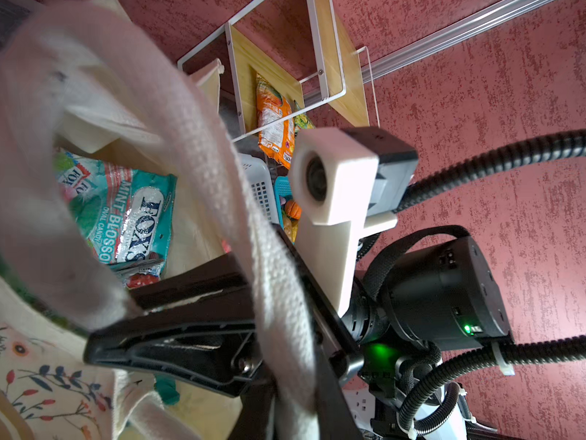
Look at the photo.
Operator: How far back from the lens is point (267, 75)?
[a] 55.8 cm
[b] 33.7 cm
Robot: [a]
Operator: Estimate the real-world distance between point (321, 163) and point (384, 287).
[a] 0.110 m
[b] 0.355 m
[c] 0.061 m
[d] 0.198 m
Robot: [a]
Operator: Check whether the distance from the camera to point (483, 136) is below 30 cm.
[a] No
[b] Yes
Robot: [a]
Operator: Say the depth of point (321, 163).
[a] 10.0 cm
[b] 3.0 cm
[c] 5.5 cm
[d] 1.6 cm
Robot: [a]
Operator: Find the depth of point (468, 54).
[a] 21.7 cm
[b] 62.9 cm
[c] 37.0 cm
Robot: [b]
